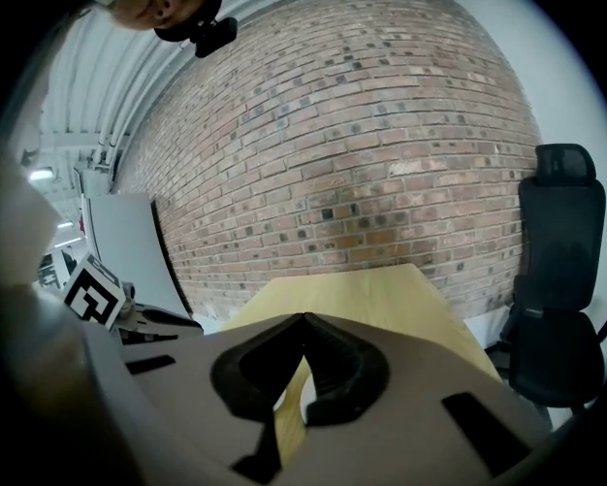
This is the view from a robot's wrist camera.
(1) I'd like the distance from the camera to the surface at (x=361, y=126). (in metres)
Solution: Roughly 0.427 m.
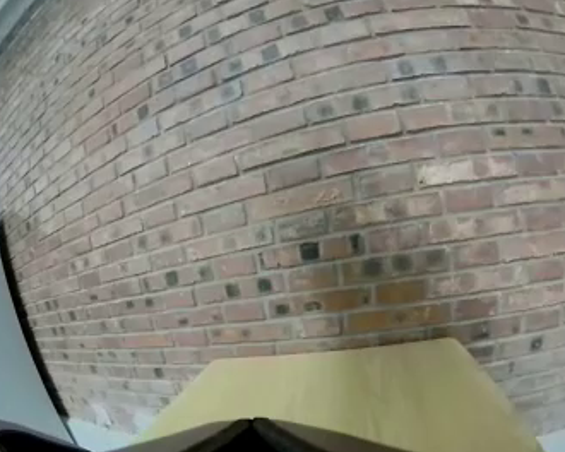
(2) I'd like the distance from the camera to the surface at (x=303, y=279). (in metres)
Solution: Roughly 0.583 m.
